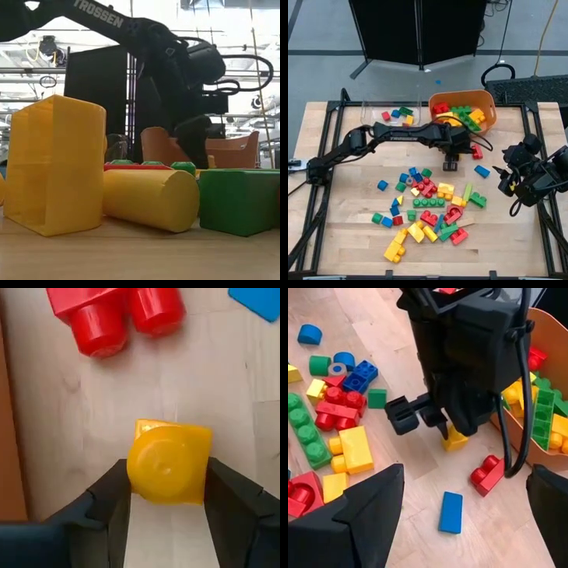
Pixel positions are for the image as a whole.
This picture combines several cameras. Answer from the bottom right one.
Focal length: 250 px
Q1. How far is the flat blue block seen at [449, 510] laterally from where the fingertips are in meters?
A1. left: 0.003 m

Q2. In its own camera frame, must the tool tip rise or drop to point straight at the flat blue block seen at [449, 510]?
A2. down

Q3. What's the camera's distance to the flat blue block seen at [449, 510] in meters?
A3. ~0.371 m

